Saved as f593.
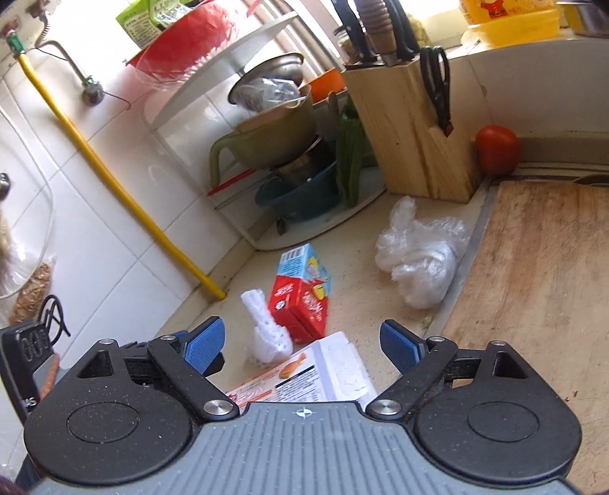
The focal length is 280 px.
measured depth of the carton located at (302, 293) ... 30.0cm
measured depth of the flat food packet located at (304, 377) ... 24.3cm
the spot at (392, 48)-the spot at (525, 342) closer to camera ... the spot at (525, 342)
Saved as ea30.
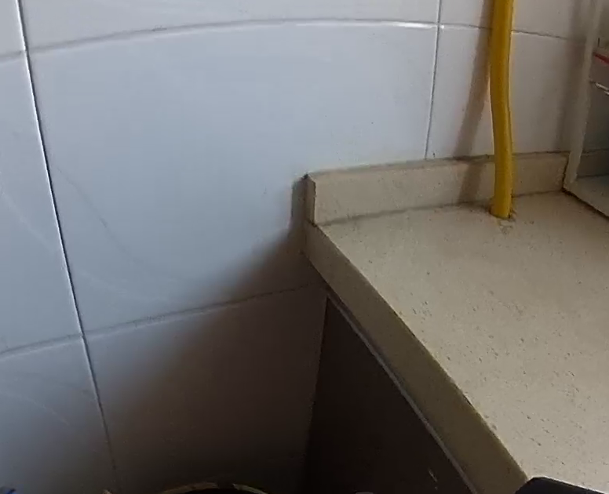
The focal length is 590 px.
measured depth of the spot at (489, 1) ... 47.4cm
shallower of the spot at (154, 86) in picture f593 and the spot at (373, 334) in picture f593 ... the spot at (373, 334) in picture f593
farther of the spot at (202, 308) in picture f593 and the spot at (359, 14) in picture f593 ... the spot at (202, 308) in picture f593
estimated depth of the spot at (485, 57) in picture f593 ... 23.8cm
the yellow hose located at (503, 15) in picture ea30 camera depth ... 46.9cm
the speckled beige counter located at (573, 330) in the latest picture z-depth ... 39.8cm
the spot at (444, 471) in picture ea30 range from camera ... 37.7cm
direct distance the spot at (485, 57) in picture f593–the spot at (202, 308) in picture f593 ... 64.2cm
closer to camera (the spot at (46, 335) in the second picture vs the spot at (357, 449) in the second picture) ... the spot at (46, 335) in the second picture
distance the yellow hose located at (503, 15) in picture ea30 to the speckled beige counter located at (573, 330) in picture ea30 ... 26.7cm
